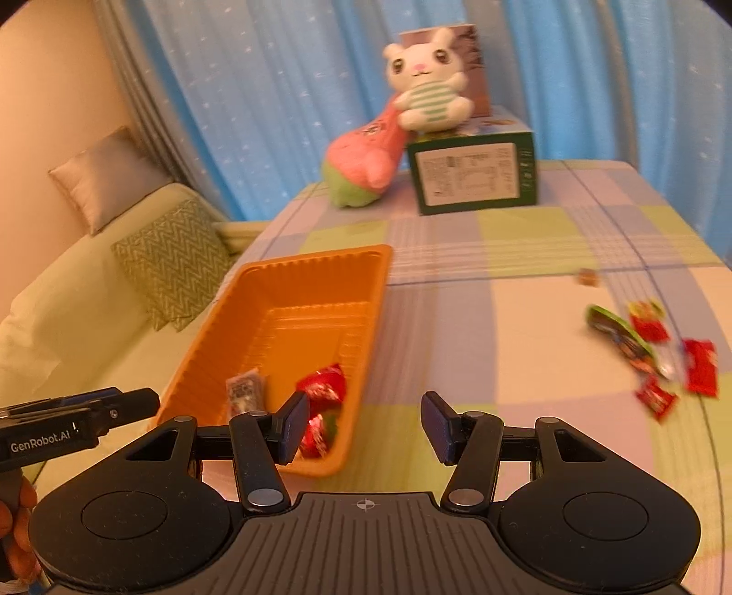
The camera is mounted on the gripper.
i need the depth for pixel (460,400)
approximately 0.301 metres
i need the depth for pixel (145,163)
approximately 1.180 metres
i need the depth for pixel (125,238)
approximately 1.043 metres
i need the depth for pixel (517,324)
approximately 0.343 metres
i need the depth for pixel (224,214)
approximately 1.436 metres
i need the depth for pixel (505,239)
approximately 0.450 metres
